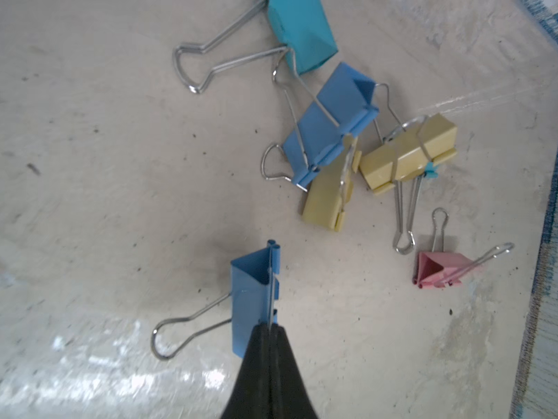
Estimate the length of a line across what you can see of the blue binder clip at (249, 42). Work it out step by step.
True size ≈ 8.1 cm
Edge pixels: (173, 57), (329, 27)
Apparent size = sqrt((329 - 173)^2 + (57 - 27)^2) = 159 px
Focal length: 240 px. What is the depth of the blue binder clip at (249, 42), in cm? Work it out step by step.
Distance from the camera = focal length * true size / apparent size = 240 * 8.1 / 159 = 12.2 cm
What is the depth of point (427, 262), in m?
0.185
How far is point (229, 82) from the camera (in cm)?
12.4
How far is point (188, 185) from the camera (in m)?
0.119
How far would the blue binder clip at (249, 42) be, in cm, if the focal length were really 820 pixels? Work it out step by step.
Distance from the camera = focal length * true size / apparent size = 820 * 8.1 / 159 = 41.8 cm
